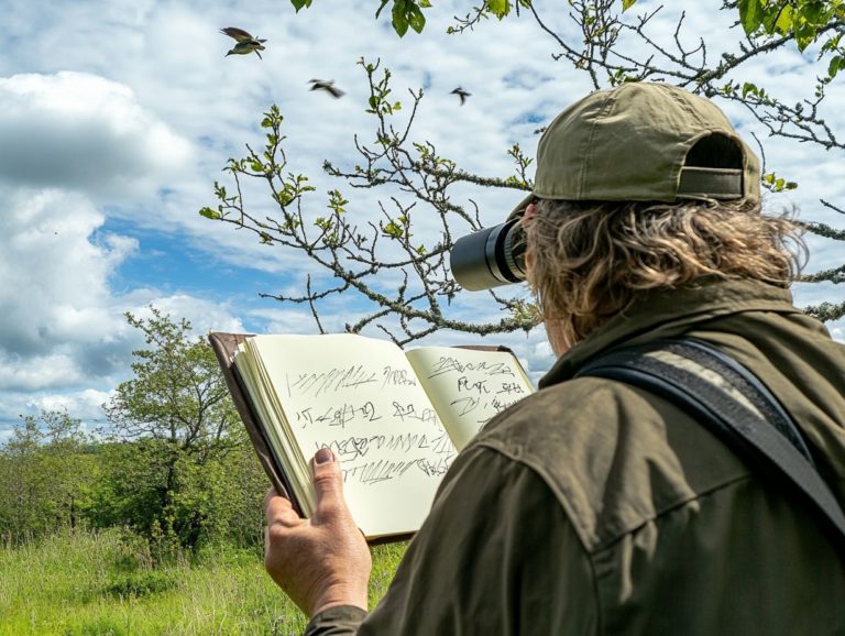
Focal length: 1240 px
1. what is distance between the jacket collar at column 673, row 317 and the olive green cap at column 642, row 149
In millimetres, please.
Around 147 millimetres.
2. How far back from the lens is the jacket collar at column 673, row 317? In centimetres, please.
97.0 centimetres.
